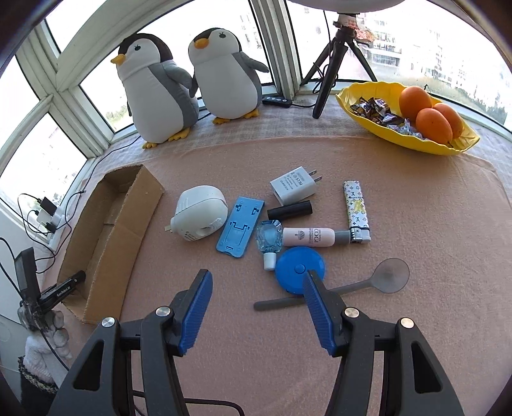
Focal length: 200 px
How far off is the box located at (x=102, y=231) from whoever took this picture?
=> 31.9 centimeters.
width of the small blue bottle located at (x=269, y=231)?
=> 2.6 centimeters.
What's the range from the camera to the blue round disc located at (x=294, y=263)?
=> 19.1 centimeters.
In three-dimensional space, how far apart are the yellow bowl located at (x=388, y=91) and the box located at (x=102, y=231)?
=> 66.1 centimeters.
